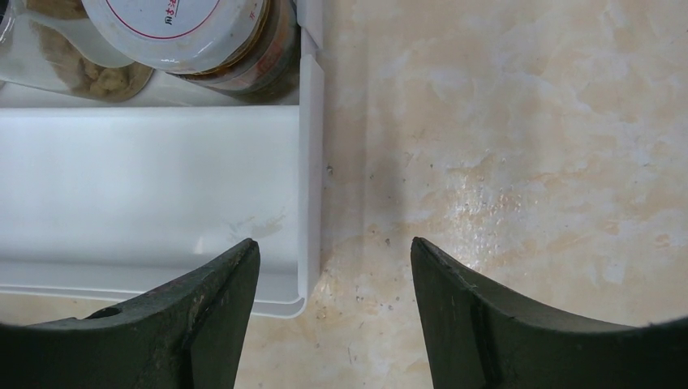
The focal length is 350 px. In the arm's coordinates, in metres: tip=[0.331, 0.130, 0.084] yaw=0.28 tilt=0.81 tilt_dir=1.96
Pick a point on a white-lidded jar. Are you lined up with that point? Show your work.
White-lidded jar: at (174, 20)
Where the gripper would land if it went straight down: (350, 222)
Gap right in the picture: about -0.049 m
Gap up in the picture: about 0.081 m
Picture right, in the arm's axes = (cos(yaw), sin(yaw)) = (cos(0.28), sin(0.28)) = (0.961, 0.276)
Picture up, in the arm's axes = (-sin(yaw), cos(yaw)) = (-0.276, 0.961)
Move = gap right * picture right + gap up * picture up = -0.049 * (0.961, 0.276) + 0.081 * (-0.276, 0.961) = (-0.069, 0.064) m
New position = tip + move = (0.331, 0.130) + (-0.069, 0.064) = (0.262, 0.194) m
Distance to move = sqrt((-0.069)^2 + 0.064^2) = 0.094 m
Lined up (within 0.02 m)? 0.094 >= 0.02, so no
